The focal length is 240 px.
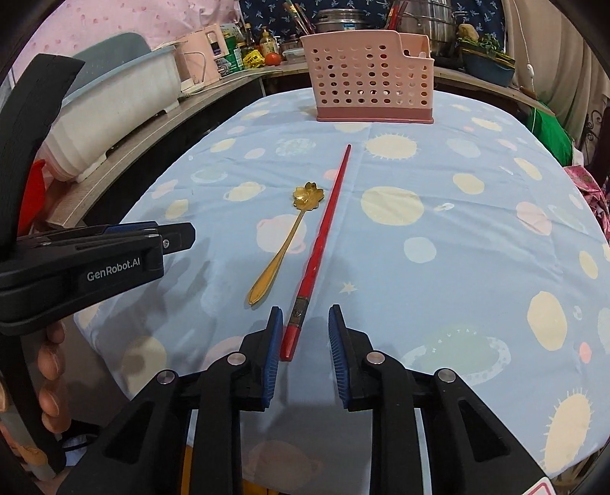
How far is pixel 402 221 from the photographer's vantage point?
172 mm

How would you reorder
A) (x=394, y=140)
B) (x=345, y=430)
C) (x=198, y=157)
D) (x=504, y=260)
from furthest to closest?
1. (x=198, y=157)
2. (x=394, y=140)
3. (x=504, y=260)
4. (x=345, y=430)

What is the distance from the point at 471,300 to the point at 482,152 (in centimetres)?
21.8

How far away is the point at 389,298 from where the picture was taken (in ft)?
0.449

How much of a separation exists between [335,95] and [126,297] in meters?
0.369

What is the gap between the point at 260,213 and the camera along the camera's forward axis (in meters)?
0.208

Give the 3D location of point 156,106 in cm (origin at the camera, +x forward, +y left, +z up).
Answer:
(39.0, 35.6, 35.6)

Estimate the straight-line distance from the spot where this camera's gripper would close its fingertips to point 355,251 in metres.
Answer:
0.062

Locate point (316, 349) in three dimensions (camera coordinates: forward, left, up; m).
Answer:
(0.126, -0.005, -0.053)

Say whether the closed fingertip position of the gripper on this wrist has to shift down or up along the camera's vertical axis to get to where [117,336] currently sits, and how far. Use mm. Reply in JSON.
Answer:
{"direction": "down", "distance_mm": 36}

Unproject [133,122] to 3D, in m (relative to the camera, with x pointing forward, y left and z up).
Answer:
(0.354, 0.384, 0.296)

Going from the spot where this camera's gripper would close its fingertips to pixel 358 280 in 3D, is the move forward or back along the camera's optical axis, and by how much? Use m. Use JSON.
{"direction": "forward", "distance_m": 0.020}

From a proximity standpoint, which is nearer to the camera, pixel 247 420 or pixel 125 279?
pixel 125 279

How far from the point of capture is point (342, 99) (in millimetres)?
289

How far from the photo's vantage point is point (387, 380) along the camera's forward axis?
0.214 ft

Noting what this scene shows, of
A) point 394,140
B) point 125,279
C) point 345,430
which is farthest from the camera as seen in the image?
point 394,140

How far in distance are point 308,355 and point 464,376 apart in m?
0.092

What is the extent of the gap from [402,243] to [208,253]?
155 mm

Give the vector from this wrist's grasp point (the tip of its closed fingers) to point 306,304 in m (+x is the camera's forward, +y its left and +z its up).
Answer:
(0.013, 0.001, 0.007)

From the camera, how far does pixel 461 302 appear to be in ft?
0.406

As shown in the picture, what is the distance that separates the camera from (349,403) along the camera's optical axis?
0.209 feet

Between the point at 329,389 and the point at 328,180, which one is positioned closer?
the point at 329,389

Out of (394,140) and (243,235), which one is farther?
(394,140)

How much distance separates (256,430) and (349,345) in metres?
0.076

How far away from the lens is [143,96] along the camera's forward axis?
1.106 feet

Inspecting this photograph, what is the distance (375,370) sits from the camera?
0.233ft

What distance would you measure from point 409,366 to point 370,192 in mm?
147
